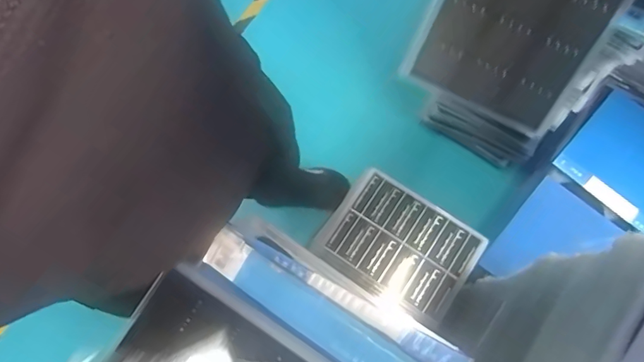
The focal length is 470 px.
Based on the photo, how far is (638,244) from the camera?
1.455 feet

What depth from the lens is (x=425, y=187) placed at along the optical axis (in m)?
1.197

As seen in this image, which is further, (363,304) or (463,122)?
(463,122)

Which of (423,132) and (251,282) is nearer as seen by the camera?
(251,282)

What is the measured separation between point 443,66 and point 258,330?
1.310ft

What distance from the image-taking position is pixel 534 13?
1.795 ft

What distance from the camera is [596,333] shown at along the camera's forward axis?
1.406 feet

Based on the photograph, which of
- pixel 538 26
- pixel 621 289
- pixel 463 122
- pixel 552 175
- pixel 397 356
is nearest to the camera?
pixel 621 289

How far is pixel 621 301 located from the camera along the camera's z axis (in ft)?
1.401

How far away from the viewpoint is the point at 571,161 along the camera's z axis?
3.353 feet

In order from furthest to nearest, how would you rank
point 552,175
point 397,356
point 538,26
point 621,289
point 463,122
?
1. point 463,122
2. point 552,175
3. point 538,26
4. point 397,356
5. point 621,289

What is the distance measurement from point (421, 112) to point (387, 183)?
1.076 feet

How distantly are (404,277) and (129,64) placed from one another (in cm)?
75.7

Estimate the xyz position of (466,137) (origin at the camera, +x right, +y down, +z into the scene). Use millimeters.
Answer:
(383, -115, 1259)

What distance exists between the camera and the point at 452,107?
1.175 m

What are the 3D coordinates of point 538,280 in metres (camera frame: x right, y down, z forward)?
(0.296, 0.136, 0.651)

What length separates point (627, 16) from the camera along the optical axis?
0.701 metres

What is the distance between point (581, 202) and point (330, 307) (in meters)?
0.737

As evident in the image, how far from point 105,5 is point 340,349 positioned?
1.318 ft

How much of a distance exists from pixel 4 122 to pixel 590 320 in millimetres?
485

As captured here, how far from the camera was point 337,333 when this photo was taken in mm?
509

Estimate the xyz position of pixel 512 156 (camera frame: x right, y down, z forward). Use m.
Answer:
(0.488, -0.061, 1.223)

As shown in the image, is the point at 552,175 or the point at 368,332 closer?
the point at 368,332
